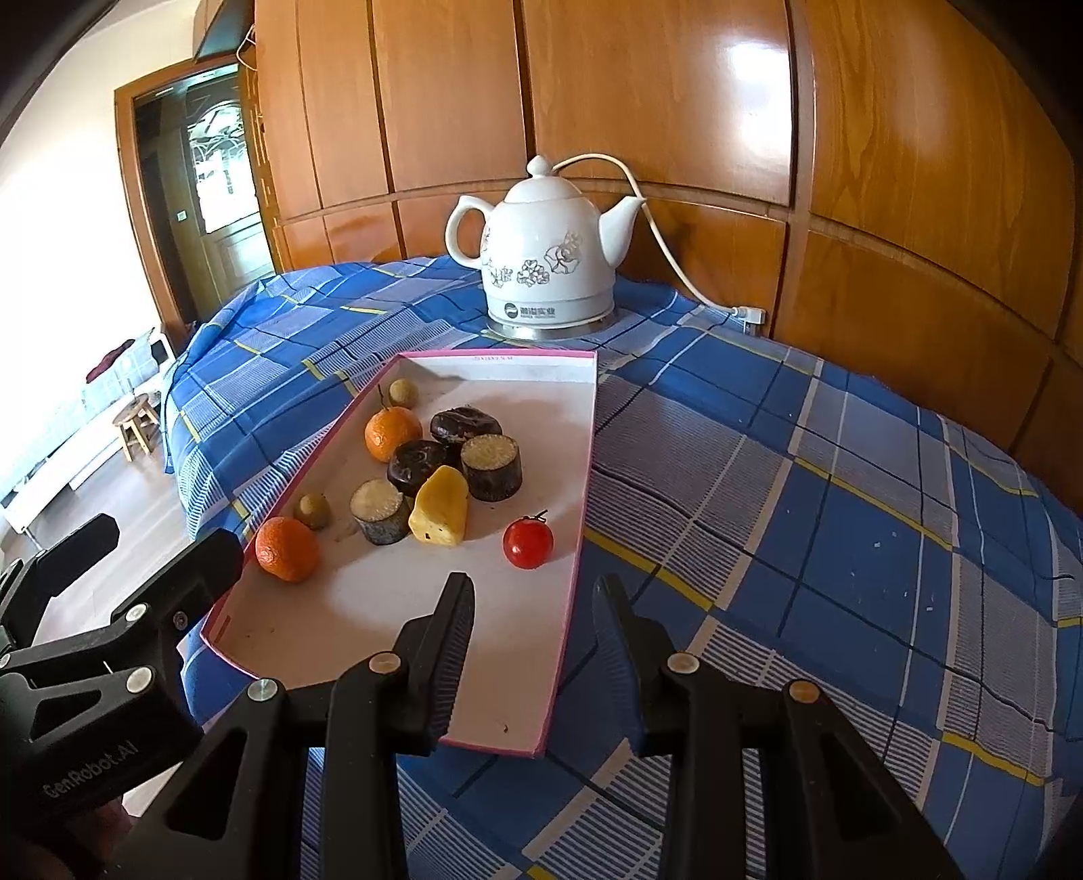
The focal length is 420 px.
If a function returns true when its first argument is nearer the camera, does `check(the yellow fruit chunk, the white flowered electric kettle)` return true?
Yes
When painting this scene from back to front, would the cherry tomato at [528, 542] be painted before the white flowered electric kettle?
No
